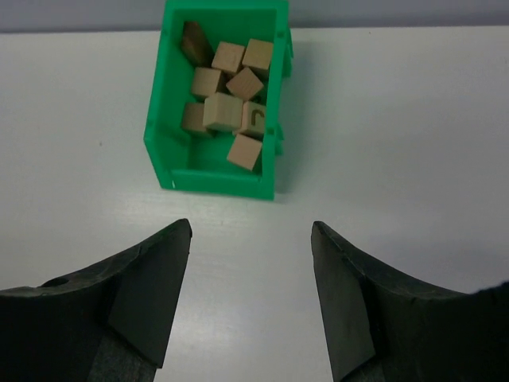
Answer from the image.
jaw tip to the green bin at (x=215, y=181) distance: 167 mm
